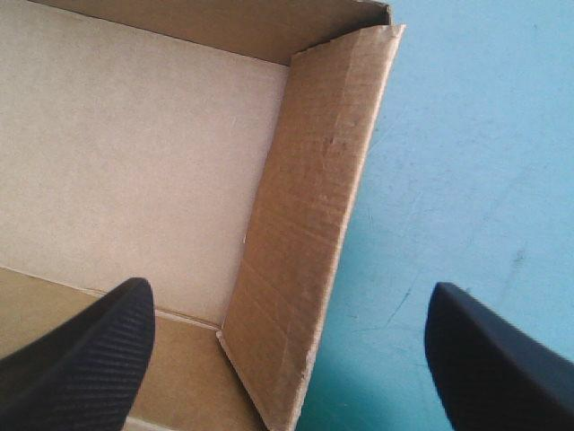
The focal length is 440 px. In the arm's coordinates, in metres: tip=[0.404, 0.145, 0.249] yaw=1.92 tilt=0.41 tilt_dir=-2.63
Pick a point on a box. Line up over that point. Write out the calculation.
Box: at (184, 139)
Going straight down, the gripper lands at: (299, 274)
Offset right in the image ≈ -0.080 m
Offset up in the image ≈ 0.074 m
Image right, in the arm's axes = (cos(yaw), sin(yaw)) = (cos(1.92), sin(1.92)) = (-0.342, 0.940)
Image up, in the arm's axes = (-sin(yaw), cos(yaw)) = (-0.940, -0.342)
Move = offset right × image right + offset up × image up = -0.080 × (-0.342, 0.940) + 0.074 × (-0.940, -0.342) = (-0.042, -0.101) m
New position = tip + move = (0.404, 0.145) + (-0.042, -0.101) = (0.362, 0.044) m
Length of the move = √((-0.042)² + (-0.101)²) = 0.109 m
Lined up before the move (within 0.02 m)? 0.109 ≥ 0.02, so no
